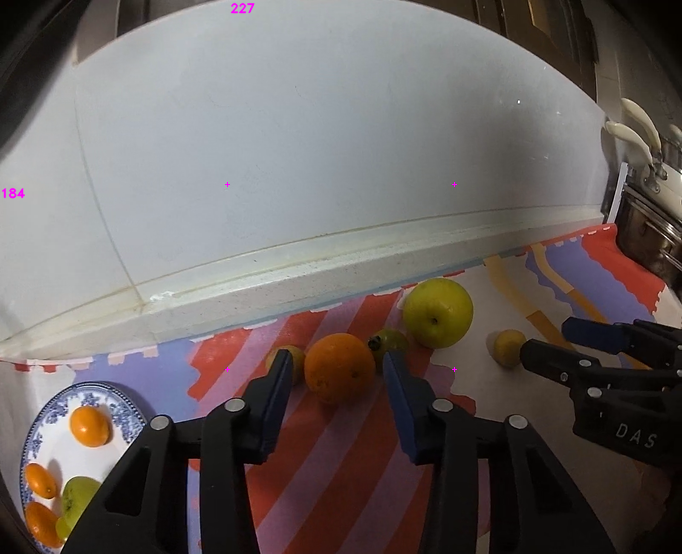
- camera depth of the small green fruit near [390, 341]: 16cm
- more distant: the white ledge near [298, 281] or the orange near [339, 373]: the white ledge
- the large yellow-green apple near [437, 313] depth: 15cm
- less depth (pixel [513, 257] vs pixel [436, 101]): pixel [436, 101]
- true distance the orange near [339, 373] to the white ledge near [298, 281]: 8cm
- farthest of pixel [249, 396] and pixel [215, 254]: pixel [215, 254]
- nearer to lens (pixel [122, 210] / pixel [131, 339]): pixel [122, 210]
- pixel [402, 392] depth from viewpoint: 9cm
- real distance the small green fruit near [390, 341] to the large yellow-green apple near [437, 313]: 3cm
